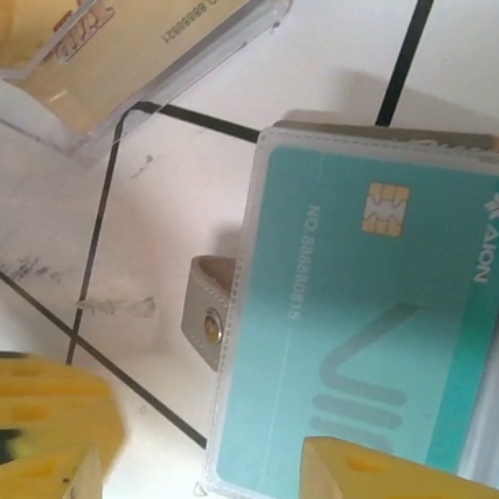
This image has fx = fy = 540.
Question: Which direction along the image's vertical axis must the gripper shift to point at the teal credit card at x=375, y=283?
Answer: up

Question: quick check: the teal credit card at x=375, y=283 left or right of the tool tip
Answer: right

Question: Along the line the hand is pointing, how far ahead of the fingertips does the teal credit card at x=375, y=283 lie? (in cm)
Answer: roughly 3.9 centimetres

